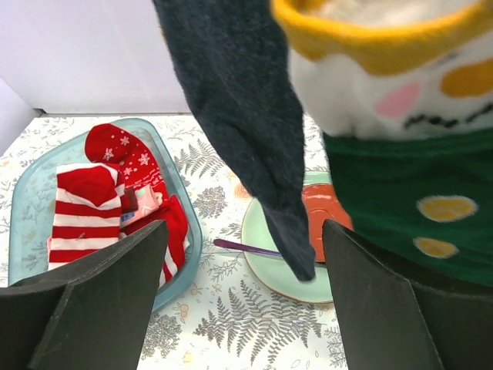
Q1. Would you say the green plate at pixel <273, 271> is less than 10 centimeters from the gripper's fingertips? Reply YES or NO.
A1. NO

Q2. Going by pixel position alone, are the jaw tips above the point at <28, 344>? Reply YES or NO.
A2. YES

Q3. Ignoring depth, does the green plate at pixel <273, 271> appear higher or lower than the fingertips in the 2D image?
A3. lower

